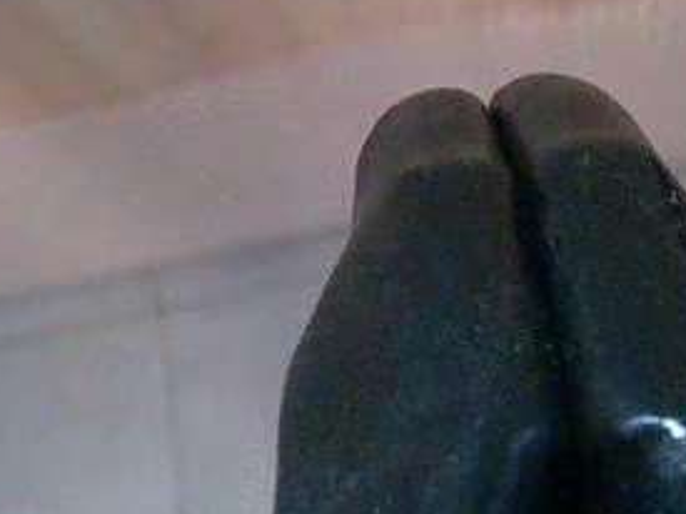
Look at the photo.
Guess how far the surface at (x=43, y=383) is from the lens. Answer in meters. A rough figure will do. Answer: 0.72 meters.
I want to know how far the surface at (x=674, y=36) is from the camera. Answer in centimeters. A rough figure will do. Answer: 45 centimeters.
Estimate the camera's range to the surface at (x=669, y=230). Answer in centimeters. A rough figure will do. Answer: 6 centimeters.
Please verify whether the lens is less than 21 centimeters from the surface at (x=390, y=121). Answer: Yes.
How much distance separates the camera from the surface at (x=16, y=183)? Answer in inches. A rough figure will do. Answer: 21 inches.
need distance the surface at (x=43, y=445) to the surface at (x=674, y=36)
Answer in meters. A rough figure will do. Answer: 0.50 meters.
